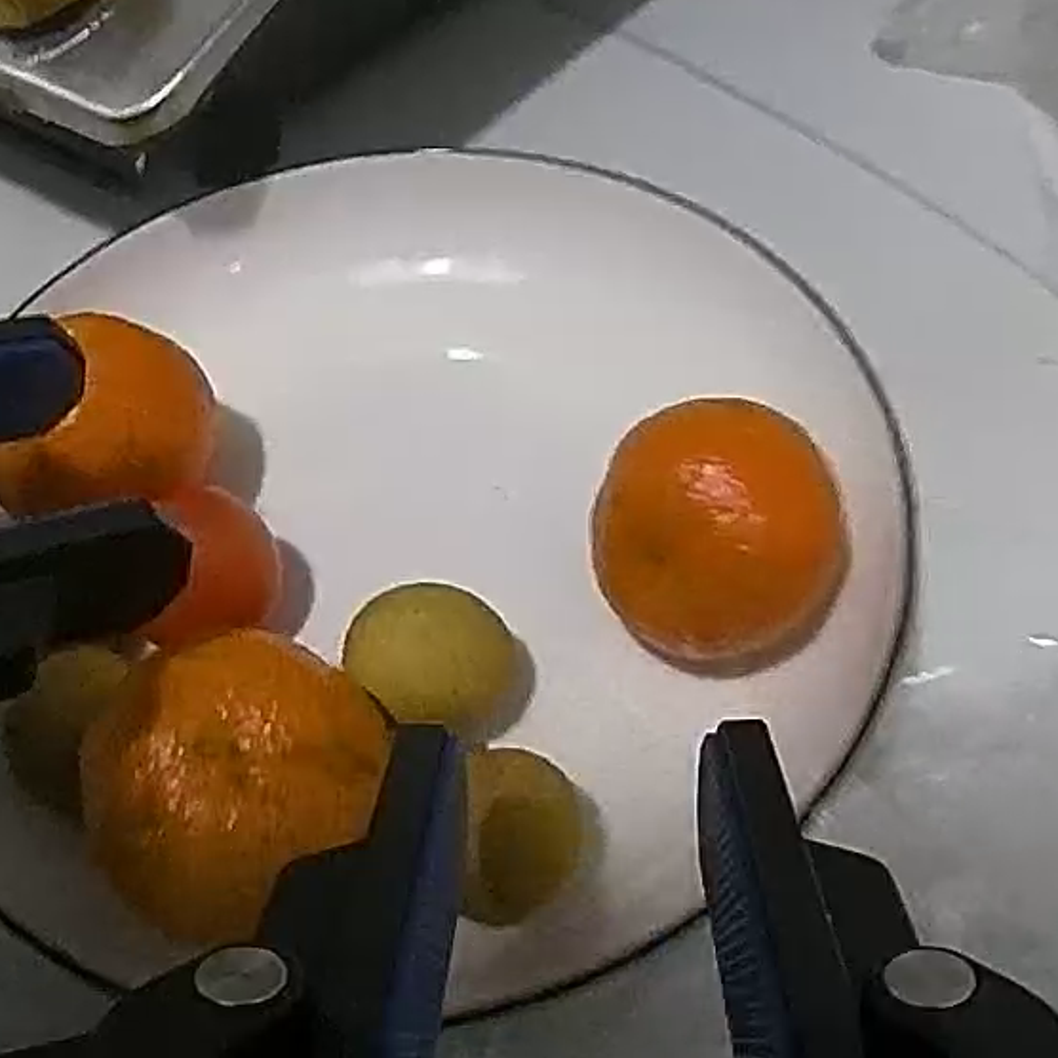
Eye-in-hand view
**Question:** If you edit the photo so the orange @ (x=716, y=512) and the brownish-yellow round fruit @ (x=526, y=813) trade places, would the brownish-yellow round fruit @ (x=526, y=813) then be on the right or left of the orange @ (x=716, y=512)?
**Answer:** Right.

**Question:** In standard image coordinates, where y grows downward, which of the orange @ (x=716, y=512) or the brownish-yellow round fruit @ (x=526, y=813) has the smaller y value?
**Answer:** The orange.

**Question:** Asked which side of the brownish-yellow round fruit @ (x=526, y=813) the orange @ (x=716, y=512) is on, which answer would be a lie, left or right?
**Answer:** Left.

